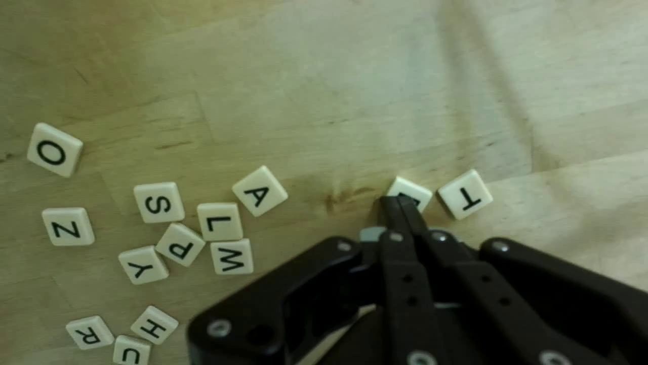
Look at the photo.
Operator: What's farther from the viewpoint: pixel [589, 222] or pixel [91, 89]? Use a full sentence.
Robot: Comparing pixel [589, 222] with pixel [91, 89], the object at greater depth is pixel [589, 222].
Operator: Q: distance between the block @ [259, 191] and pixel [589, 222]? Measure in centimetres. Use a full sentence.
Robot: The segment joining the block @ [259, 191] and pixel [589, 222] has a length of 15.7 cm.
Operator: Can you tell how far the block @ [259, 191] is from the camera? Measure in centimetres. Use a full sentence.
Robot: From the viewpoint of this photo, the block @ [259, 191] is 16.8 cm away.
Operator: In this picture, how far from the camera is pixel [416, 30]? Measure in centimetres. Use a full sentence.
Robot: From where the picture was taken, pixel [416, 30] is about 14.3 cm away.
Operator: Which lies at the greater depth: pixel [281, 338] or pixel [358, 128]? Use a full sentence.
Robot: Between pixel [358, 128] and pixel [281, 338], the one that lies farther from the camera is pixel [358, 128].
Operator: I need to know: is pixel [182, 72] over 30 cm from the camera?
Robot: no
Operator: distance pixel [281, 338] and pixel [80, 80]
Measure in centimetres. Use a full sentence.
Robot: The Euclidean distance from pixel [281, 338] to pixel [80, 80] measures 13.6 cm.
Operator: How long would a straight line from pixel [416, 30] to pixel [91, 89] be? Measure in centimetres. Use a full sentence.
Robot: The segment joining pixel [416, 30] and pixel [91, 89] has a length of 13.3 cm.
